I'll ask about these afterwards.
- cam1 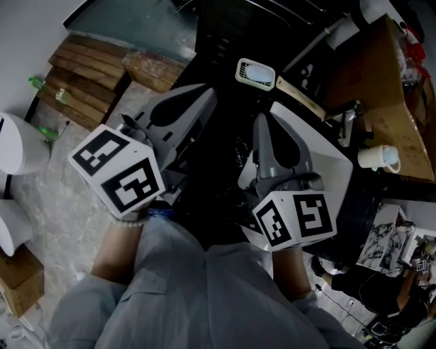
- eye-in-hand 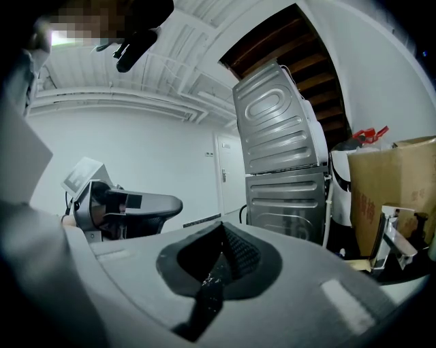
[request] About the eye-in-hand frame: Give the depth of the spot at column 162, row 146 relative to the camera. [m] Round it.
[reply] 1.8 m
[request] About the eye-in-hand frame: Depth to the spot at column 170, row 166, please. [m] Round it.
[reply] 1.9 m
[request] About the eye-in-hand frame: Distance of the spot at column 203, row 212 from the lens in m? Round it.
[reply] 2.2 m
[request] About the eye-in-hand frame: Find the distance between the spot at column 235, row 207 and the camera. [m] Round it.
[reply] 2.8 m
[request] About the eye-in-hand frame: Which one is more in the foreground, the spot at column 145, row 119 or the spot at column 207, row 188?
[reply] the spot at column 145, row 119
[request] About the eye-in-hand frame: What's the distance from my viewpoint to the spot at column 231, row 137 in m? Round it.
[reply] 3.1 m
